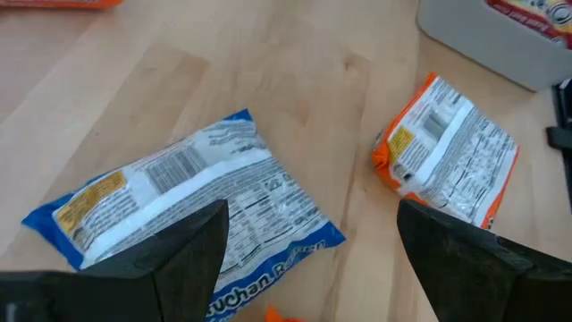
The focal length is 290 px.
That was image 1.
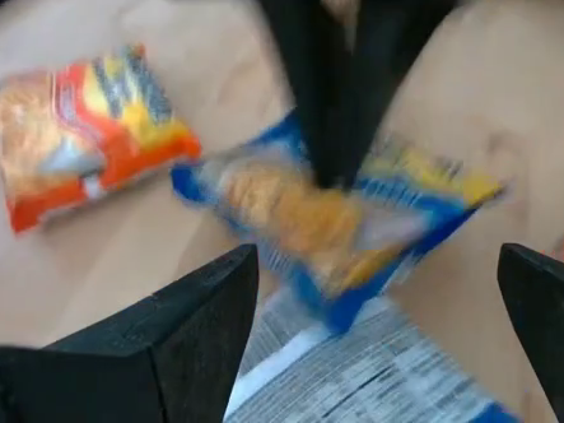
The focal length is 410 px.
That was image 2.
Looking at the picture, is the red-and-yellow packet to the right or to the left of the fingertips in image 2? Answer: left
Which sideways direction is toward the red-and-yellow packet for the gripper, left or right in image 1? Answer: right
